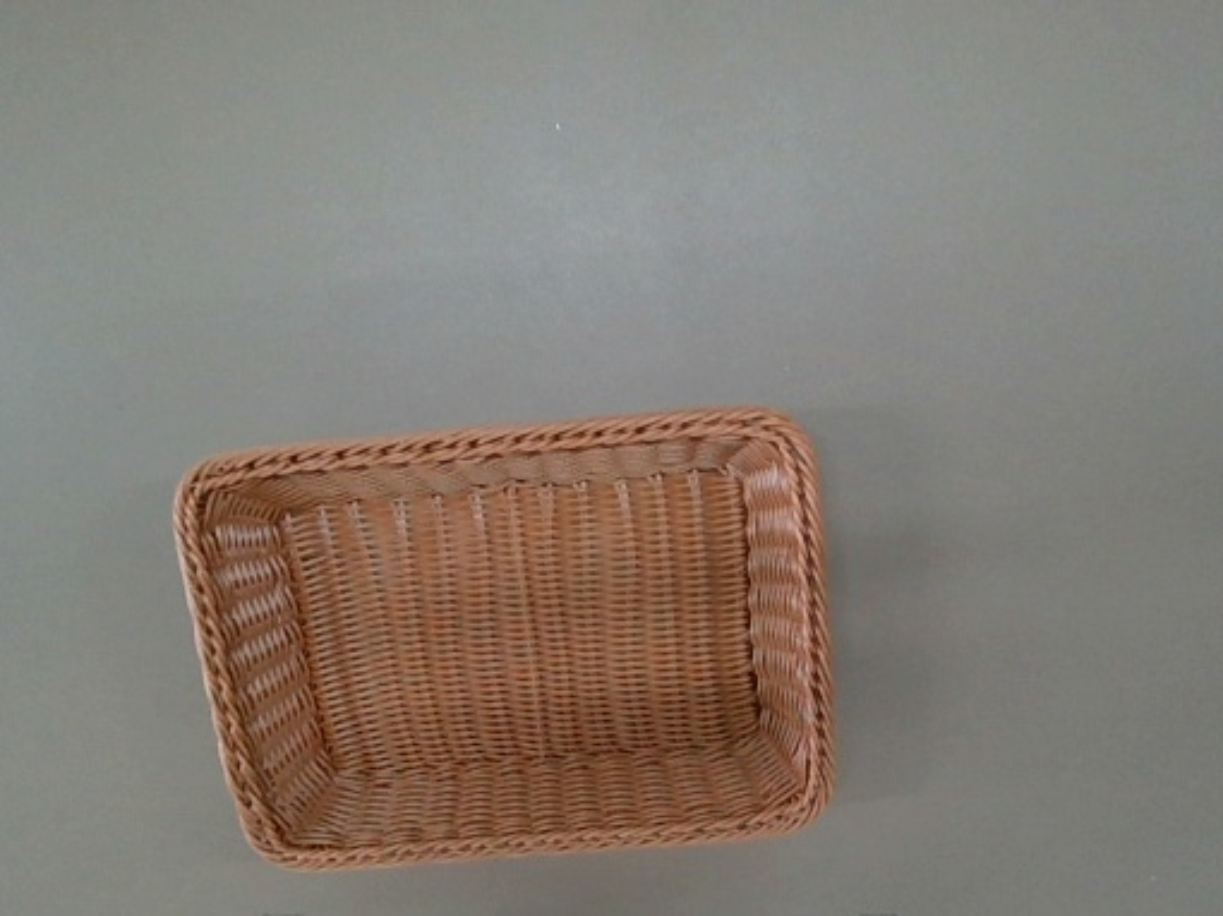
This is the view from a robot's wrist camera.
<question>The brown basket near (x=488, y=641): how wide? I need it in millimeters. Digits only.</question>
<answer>239</answer>
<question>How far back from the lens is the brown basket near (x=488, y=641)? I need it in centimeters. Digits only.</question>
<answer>56.5</answer>
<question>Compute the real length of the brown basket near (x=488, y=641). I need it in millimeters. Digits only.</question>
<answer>339</answer>
